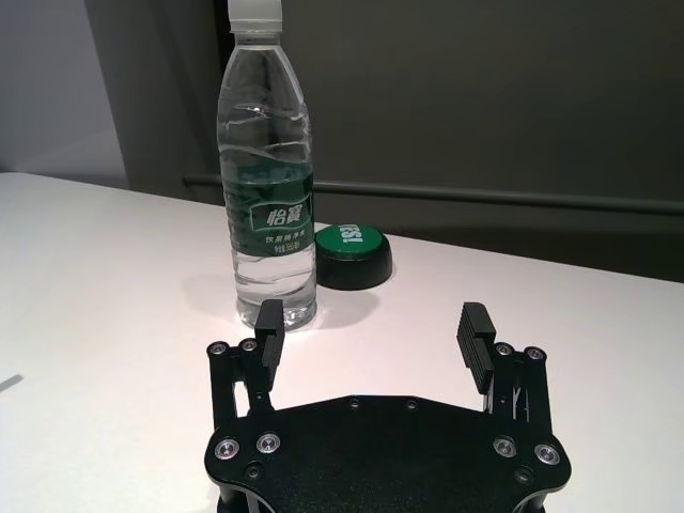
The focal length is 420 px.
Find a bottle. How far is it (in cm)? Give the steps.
Pixel: (262, 123)
Edge pixels: (220, 166), (310, 162)
Span in pixels = sqrt((310 - 220)^2 + (166 - 162)^2) = 90 px
Real span ≈ 5.6 cm
Distance from the camera = focal length * real span / span in pixels = 420 * 5.6 / 90 = 26.1 cm
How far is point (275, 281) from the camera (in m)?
0.288
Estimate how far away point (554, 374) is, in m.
0.282
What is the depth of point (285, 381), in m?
0.274
